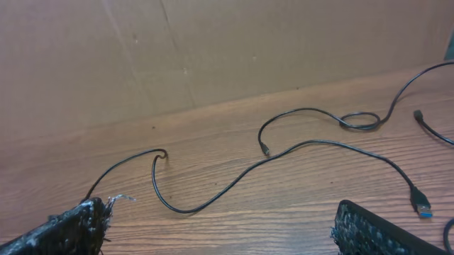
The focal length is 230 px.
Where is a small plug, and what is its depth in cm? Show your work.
Pixel: (418, 198)
Opposite edges: (413, 188), (427, 217)
Size in pixels = sqrt((427 - 413)**2 + (217 - 188)**2) = 32 px
Real size ~ 4.2 cm
Distance = focal length * real size / size in pixels = 230 * 4.2 / 32 = 30.2 cm
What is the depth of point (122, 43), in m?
0.599
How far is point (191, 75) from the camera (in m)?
0.638
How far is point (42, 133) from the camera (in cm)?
77.8
